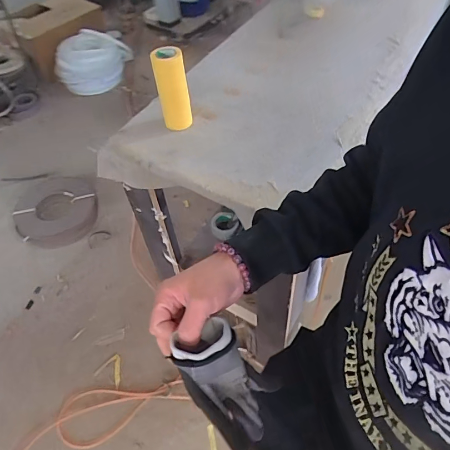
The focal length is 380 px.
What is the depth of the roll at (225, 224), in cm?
152.8
